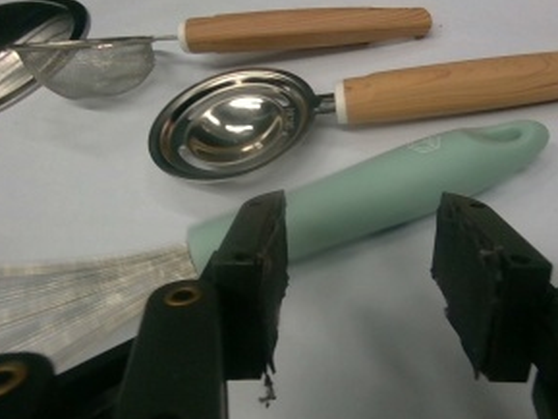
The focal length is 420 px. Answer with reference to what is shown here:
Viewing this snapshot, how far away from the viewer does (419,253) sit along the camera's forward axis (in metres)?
0.138

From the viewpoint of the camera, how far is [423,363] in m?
0.119

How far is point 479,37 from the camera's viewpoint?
19.3cm

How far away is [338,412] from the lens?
118mm

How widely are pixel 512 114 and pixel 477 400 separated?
4.44 inches

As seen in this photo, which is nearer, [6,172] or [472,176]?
[472,176]

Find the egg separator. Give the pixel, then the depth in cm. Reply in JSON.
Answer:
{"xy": [230, 122], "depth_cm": 18.4}

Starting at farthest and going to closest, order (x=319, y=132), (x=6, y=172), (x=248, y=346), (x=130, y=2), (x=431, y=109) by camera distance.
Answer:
1. (x=130, y=2)
2. (x=6, y=172)
3. (x=319, y=132)
4. (x=431, y=109)
5. (x=248, y=346)

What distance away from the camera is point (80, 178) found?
207 mm

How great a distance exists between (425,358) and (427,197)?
5.2 centimetres

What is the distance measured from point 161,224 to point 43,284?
51mm

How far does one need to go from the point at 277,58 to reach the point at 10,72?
6.93 inches

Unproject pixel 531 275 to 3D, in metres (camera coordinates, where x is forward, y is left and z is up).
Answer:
(0.065, -0.041, -0.011)

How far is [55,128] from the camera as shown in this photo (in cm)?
23.6

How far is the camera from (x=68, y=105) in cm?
24.7

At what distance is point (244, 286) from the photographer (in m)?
0.074

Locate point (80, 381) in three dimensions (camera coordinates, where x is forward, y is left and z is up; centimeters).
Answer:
(6.7, 3.0, -2.6)

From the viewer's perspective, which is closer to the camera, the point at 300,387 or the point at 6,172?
the point at 300,387

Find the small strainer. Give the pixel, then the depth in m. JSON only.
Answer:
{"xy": [89, 64], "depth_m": 0.209}
